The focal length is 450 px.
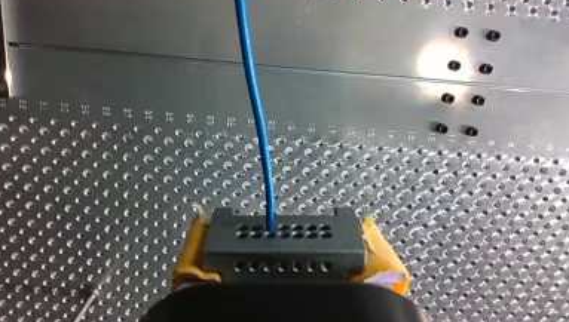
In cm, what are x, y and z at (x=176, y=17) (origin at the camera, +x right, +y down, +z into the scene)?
(-9.8, -13.1, 40.8)

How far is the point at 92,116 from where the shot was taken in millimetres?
432

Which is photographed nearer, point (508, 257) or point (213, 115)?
point (213, 115)

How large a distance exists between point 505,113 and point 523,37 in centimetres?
7.1

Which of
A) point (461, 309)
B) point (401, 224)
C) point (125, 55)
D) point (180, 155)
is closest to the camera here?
point (125, 55)

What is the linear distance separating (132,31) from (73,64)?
6.5 centimetres

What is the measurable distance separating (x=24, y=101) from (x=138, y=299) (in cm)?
23.6

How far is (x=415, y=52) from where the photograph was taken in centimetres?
42.3

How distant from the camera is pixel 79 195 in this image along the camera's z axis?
0.455 metres

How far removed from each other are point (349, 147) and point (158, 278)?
25.0 centimetres

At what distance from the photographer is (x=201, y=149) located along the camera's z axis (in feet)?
1.458

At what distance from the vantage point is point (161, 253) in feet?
1.561

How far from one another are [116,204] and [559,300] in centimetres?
49.8

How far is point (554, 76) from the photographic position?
1.422 feet

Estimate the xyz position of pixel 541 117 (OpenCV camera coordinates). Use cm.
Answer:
(25.1, -4.2, 44.5)

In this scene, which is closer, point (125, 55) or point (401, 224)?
point (125, 55)

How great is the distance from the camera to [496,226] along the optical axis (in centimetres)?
47.8

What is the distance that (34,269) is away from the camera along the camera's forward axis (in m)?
0.477

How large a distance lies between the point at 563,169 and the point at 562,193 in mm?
26

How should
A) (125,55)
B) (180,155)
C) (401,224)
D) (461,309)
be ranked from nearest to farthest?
(125,55), (180,155), (401,224), (461,309)

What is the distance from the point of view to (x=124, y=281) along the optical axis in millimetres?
484

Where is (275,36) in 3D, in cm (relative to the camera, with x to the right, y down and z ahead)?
(-0.8, -11.5, 41.6)
